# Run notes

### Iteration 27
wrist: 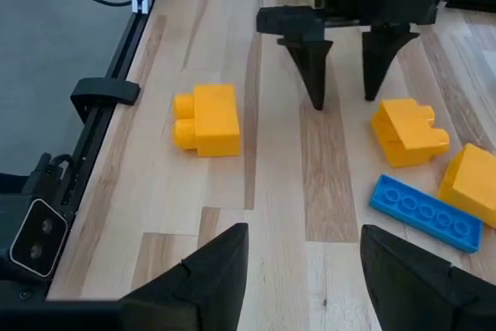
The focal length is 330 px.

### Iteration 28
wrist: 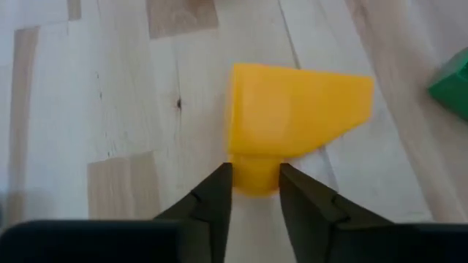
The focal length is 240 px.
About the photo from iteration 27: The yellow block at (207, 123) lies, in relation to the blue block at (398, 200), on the left side of it in the image.
